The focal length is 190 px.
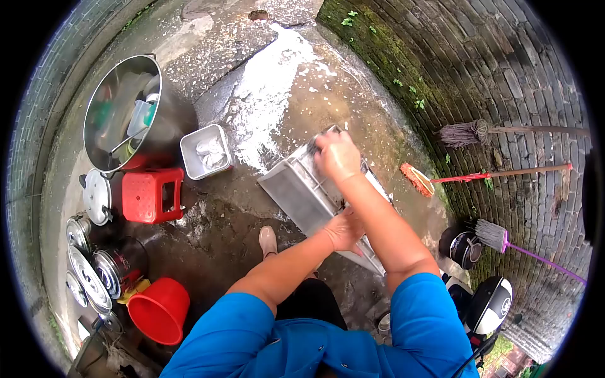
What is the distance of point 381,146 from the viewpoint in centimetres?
120.2

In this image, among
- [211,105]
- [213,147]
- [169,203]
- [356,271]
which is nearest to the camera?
[213,147]

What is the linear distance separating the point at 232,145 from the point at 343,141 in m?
0.82

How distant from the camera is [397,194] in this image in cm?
125.7

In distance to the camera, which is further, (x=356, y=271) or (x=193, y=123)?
(x=356, y=271)

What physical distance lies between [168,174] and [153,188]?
6.34 inches

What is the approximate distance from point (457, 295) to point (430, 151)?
3.510 ft

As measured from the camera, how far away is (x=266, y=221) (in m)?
1.11

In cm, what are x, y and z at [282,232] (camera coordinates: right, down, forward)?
(-12.7, 20.3, 113.5)

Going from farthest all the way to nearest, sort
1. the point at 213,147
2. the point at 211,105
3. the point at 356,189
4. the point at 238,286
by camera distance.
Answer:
the point at 211,105 > the point at 213,147 > the point at 356,189 > the point at 238,286

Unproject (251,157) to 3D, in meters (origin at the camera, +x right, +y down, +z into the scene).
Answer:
(-0.290, -0.225, 1.048)

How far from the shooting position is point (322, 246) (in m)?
0.41

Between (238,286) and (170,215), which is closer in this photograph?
(238,286)

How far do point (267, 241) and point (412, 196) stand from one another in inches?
42.12

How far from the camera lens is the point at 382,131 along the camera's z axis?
118.2 cm

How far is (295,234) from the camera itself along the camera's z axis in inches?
45.35

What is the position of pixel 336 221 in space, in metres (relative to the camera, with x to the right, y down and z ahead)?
(0.076, 0.055, 0.447)

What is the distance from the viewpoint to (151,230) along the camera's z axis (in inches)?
38.03

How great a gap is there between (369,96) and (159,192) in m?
1.35

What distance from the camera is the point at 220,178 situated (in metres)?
1.02

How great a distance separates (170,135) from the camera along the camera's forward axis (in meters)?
0.70

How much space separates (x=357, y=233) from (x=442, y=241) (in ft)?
4.99
